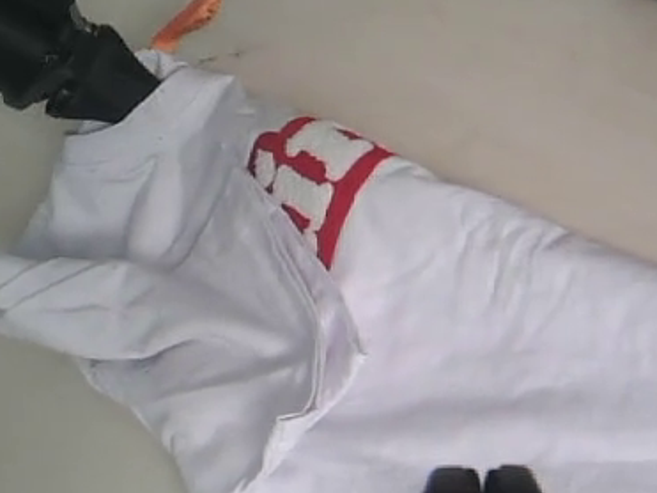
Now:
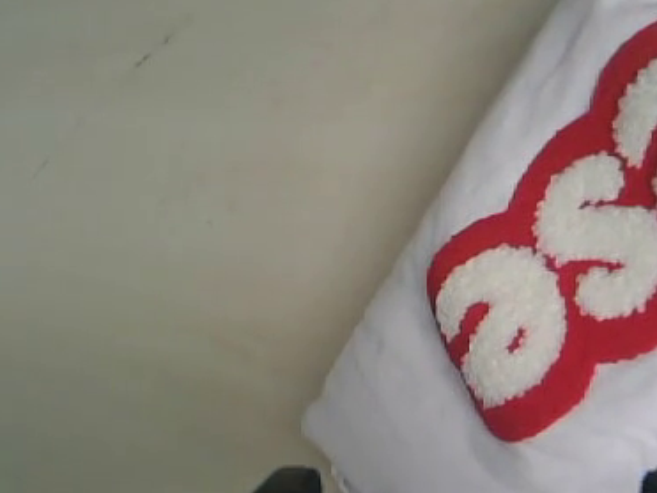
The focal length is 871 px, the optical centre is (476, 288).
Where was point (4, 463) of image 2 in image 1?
out of view
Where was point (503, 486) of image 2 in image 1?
out of view
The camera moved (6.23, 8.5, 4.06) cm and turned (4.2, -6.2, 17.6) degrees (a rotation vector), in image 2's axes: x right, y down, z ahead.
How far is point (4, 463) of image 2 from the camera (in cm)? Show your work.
In image 1: out of view, so can't triangulate
Depth by eye: about 51.8 cm
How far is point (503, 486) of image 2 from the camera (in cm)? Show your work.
In image 1: out of view, so can't triangulate
Depth by eye: about 24.1 cm
